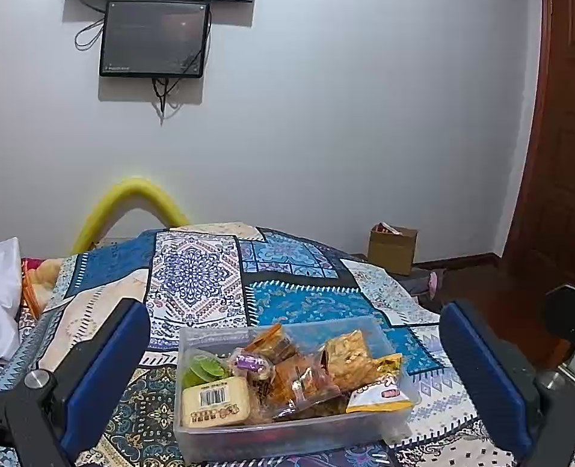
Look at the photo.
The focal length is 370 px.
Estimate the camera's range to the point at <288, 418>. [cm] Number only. 34.3
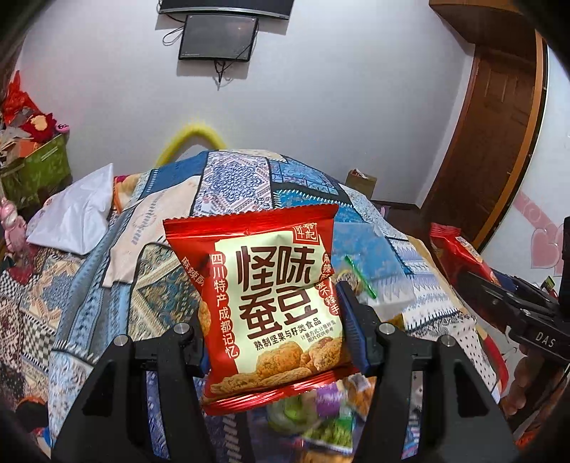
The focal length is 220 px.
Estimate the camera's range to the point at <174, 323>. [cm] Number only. 24.9
